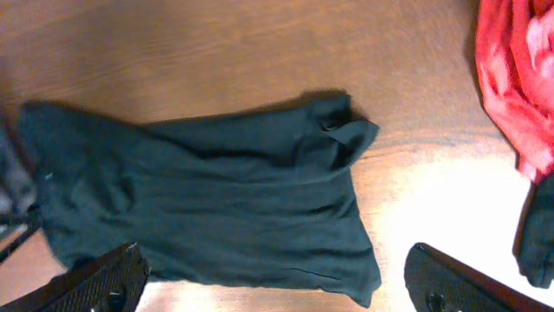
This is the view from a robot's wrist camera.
Input: For this image, determine the depth of the black fabric at (223,190).
Output: approx. 39.2 centimeters
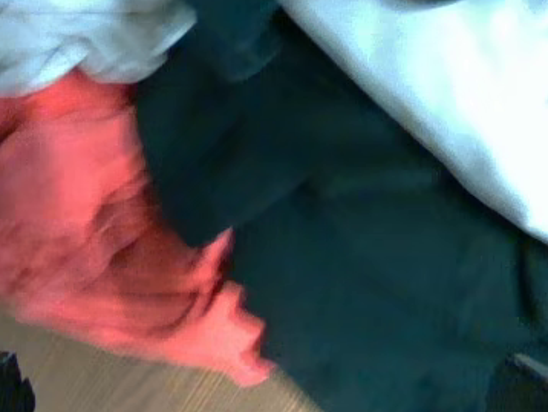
Input: For this image, determine the depth of the black cloth at (404,290).
Output: approx. 22.5 centimeters
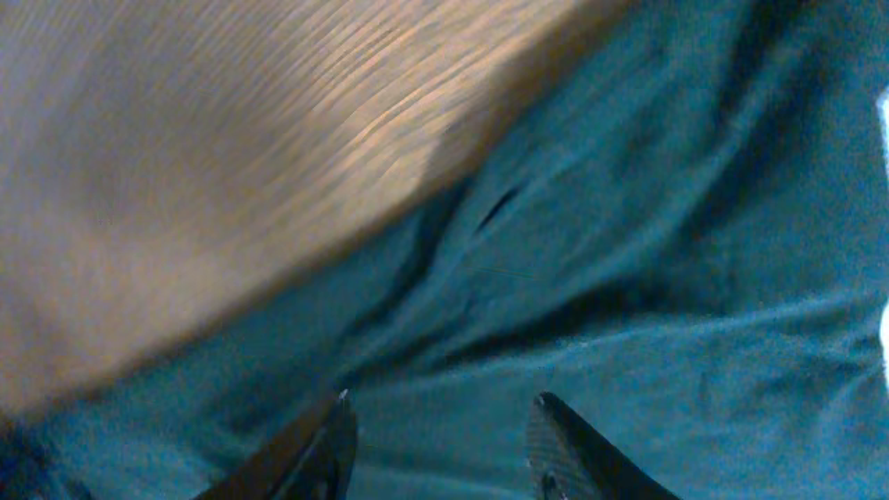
Input: For this image, determine the depth of the dark fabric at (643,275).
Output: approx. 16.9 centimeters
